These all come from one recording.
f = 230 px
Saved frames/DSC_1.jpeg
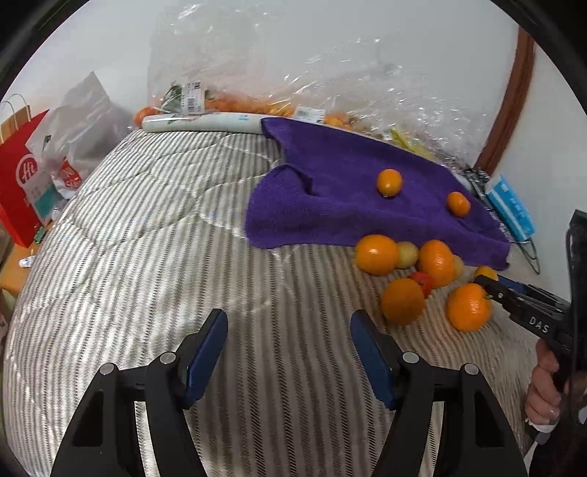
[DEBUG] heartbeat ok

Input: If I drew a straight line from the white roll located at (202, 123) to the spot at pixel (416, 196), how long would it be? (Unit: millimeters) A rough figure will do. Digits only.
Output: 335
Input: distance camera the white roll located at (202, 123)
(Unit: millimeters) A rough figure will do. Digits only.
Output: 285
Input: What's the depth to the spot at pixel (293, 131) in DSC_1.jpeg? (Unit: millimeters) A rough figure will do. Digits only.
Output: 272
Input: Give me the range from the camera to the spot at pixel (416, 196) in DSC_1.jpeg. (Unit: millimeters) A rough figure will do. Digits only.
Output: 275
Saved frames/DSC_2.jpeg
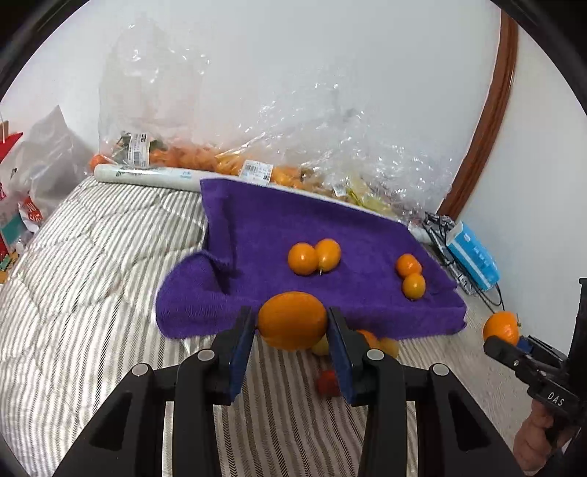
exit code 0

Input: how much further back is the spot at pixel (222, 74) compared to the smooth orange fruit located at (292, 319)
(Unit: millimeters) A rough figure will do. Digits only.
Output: 194
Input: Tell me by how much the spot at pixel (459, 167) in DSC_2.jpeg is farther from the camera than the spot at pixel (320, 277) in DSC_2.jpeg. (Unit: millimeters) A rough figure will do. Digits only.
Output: 312
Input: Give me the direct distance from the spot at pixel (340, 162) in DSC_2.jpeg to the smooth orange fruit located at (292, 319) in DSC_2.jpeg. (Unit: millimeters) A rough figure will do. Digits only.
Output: 382
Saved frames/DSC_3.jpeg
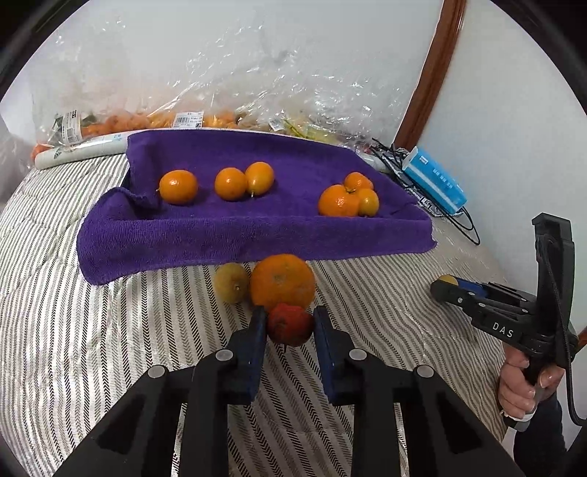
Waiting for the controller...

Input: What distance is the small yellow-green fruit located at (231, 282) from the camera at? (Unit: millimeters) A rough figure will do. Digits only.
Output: 134
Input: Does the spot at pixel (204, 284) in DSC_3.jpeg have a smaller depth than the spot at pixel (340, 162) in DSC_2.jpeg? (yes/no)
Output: Yes
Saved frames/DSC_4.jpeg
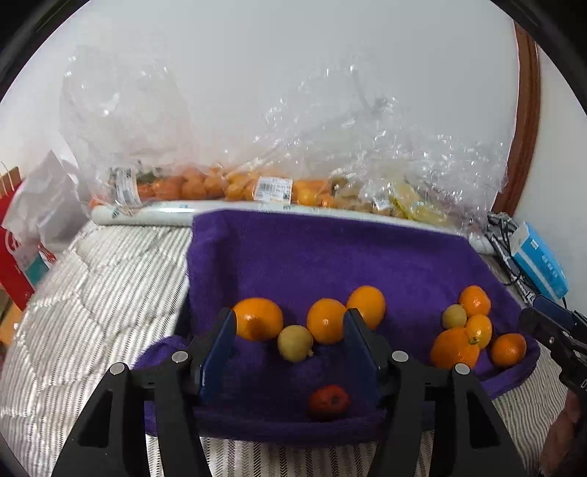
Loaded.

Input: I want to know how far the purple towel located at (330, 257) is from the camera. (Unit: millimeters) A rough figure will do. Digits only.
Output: 238
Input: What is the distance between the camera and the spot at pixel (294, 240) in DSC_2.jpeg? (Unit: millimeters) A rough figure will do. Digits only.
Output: 286
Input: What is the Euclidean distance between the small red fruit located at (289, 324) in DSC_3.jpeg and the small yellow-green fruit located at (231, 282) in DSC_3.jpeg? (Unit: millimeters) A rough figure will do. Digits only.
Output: 49
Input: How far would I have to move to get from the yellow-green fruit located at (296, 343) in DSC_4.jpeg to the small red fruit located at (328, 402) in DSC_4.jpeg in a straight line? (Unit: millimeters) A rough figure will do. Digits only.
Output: 46
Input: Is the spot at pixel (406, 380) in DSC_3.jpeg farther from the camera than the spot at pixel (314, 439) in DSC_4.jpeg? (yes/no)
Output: No
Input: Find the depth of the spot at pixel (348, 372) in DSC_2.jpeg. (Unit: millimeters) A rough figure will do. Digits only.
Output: 71
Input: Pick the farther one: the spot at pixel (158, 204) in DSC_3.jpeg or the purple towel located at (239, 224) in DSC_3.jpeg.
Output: spot at pixel (158, 204) in DSC_3.jpeg
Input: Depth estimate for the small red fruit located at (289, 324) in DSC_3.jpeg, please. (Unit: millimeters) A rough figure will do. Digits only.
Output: 106
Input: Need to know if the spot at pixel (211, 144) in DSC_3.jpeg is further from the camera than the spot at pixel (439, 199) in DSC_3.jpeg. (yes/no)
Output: No
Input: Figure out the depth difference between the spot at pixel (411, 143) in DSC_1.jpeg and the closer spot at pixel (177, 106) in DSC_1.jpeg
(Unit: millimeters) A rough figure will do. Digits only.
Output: 96
